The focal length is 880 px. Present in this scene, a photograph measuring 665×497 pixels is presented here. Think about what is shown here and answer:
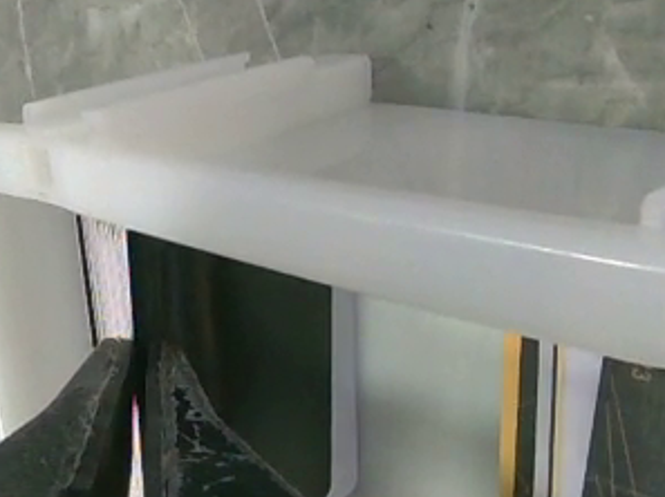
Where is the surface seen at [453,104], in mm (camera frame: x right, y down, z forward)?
(22, -27, 170)

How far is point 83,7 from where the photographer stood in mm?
226

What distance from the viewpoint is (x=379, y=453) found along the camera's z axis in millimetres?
197

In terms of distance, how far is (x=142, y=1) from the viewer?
0.696ft

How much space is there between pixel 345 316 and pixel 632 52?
0.241ft

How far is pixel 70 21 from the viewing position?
0.758 ft

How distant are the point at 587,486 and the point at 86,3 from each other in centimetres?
16.6

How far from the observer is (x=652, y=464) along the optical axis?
13.9 centimetres

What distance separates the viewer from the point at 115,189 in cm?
10.8

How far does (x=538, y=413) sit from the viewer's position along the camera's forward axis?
0.510ft

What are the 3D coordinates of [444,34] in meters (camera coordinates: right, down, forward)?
(0.020, -0.039, 0.166)

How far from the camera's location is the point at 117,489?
3.25 inches

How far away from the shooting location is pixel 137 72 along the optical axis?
0.221 metres

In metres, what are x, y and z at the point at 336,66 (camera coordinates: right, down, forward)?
(0.000, -0.034, 0.168)
